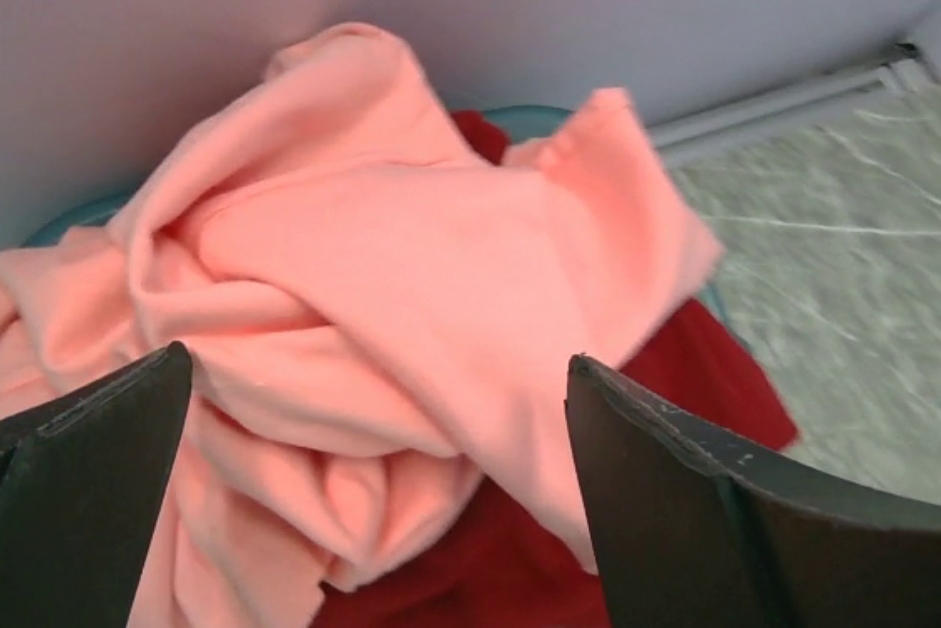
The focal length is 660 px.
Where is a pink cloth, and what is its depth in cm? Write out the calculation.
Position in the image: (379, 294)
Edge pixels: (238, 100), (446, 527)
Size in the image = sqrt((446 - 238)^2 + (527 - 100)^2) = 475 px
Actual size: about 16.0 cm
Distance from the camera = focal length * actual size / size in the image = 660 * 16.0 / 475 = 22.2 cm
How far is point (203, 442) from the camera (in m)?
0.21
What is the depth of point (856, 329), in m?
0.44
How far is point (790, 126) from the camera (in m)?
0.49
